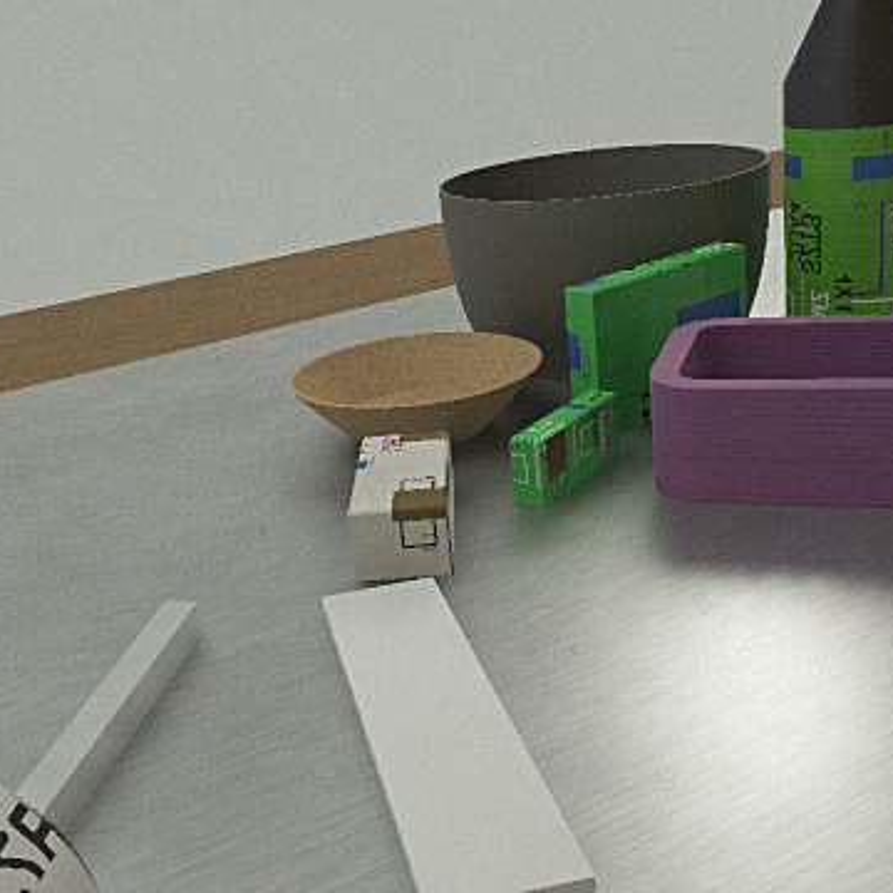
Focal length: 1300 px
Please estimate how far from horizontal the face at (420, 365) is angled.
46°
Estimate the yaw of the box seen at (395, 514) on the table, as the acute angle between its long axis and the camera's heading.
2°
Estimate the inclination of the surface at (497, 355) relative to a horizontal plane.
48°
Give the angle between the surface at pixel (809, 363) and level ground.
90°
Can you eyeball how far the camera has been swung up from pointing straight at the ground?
70°
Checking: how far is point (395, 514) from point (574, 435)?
8 cm
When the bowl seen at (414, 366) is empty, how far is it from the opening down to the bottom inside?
2 cm
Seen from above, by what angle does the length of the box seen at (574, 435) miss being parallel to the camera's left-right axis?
56°
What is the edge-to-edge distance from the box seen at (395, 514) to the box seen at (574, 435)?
2 cm
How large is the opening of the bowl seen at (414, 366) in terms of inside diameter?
9 cm
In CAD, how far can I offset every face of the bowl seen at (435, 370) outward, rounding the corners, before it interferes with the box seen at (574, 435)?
3 cm
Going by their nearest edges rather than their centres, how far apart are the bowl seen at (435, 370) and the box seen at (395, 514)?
2 cm
